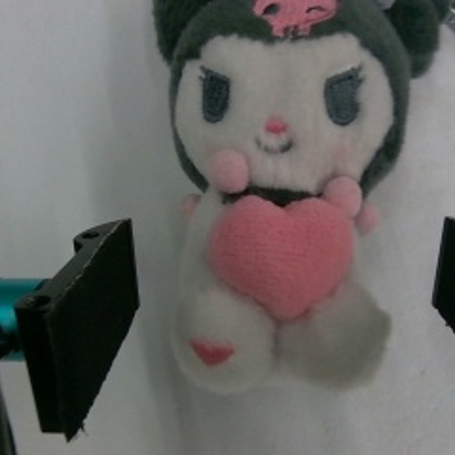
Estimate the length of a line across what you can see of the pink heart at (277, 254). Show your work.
Physical size ≈ 2.4 cm
Edge pixels: (249, 295), (315, 200)
Size in pixels = √((315 − 249)² + (295 − 200)²) = 116 px
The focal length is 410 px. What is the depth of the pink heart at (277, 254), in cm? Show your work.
Depth = focal length × physical size ÷ size in pixels = 410 × 2.4 ÷ 116 = 8.5 cm
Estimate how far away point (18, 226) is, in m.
0.137
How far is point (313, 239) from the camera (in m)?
0.083
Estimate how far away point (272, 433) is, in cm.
12.5
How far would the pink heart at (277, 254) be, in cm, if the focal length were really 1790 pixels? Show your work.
Depth = focal length × physical size ÷ size in pixels = 1790 × 2.4 ÷ 116 = 37.0 cm
